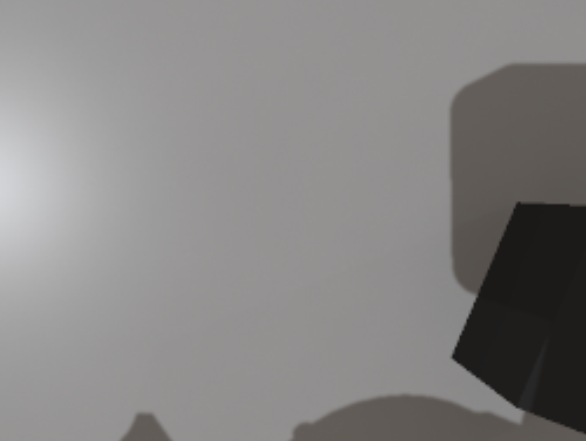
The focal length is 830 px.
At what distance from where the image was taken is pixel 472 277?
182mm

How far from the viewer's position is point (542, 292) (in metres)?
0.150

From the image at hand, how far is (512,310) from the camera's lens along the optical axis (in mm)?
160

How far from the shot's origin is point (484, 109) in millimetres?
181

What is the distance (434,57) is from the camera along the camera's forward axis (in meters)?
0.180

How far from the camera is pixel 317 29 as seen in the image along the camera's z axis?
178 mm

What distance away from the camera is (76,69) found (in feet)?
0.572

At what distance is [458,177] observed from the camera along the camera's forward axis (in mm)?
181

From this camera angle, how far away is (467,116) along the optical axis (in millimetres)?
181
